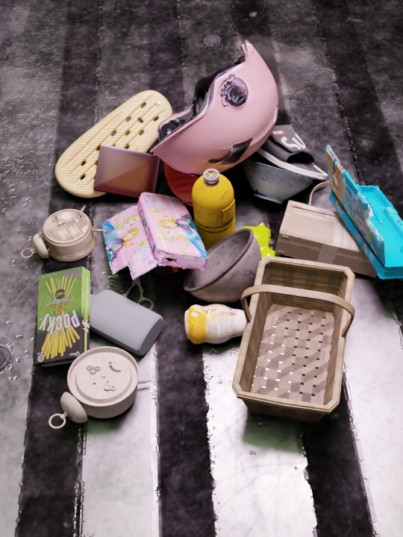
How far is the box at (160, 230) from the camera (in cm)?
115.1
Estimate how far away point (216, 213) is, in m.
1.120
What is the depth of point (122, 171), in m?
1.262
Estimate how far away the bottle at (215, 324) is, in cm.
107.9
